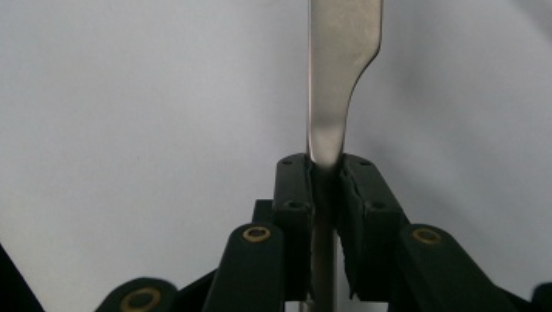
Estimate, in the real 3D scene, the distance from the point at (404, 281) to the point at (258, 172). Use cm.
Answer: 8.3
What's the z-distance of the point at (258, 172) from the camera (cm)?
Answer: 13.9
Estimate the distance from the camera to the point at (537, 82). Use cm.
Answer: 12.2
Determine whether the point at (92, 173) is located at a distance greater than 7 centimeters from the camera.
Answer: yes
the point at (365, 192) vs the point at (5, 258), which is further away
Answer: point at (5, 258)
